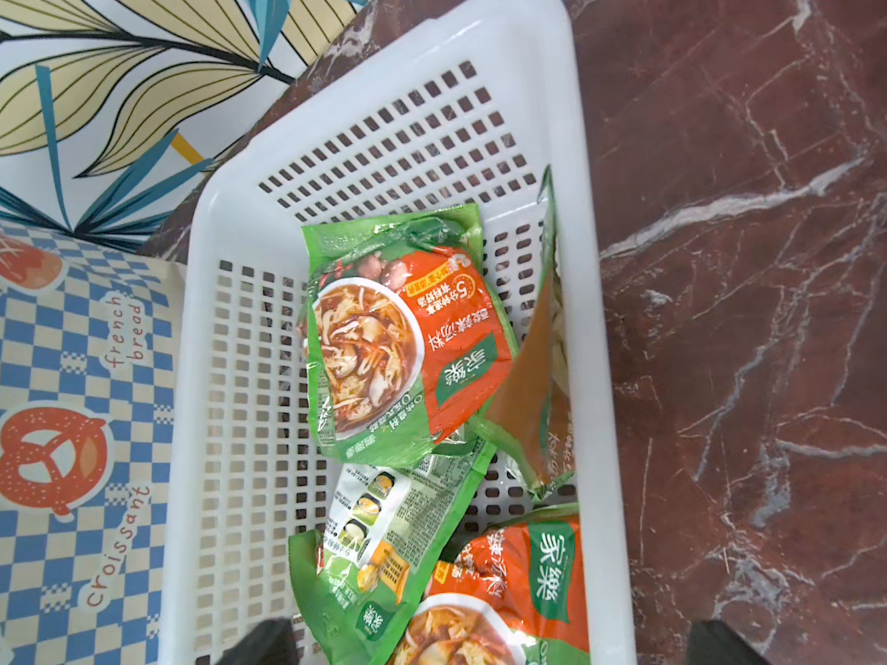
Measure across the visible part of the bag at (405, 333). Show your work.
Actual size ≈ 15.3 cm
Opposite edges: (389, 216), (422, 457)
Size in pixels = √((422 - 389)² + (457 - 216)²) = 243 px
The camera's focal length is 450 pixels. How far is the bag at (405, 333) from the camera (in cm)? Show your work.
Distance = focal length · actual size / size in pixels = 450 · 15.3 / 243 = 28.3 cm
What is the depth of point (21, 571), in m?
0.213
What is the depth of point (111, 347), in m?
0.271
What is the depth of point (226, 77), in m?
0.469
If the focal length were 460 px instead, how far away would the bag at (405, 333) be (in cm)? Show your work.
Distance = focal length · actual size / size in pixels = 460 · 15.3 / 243 = 29.0 cm
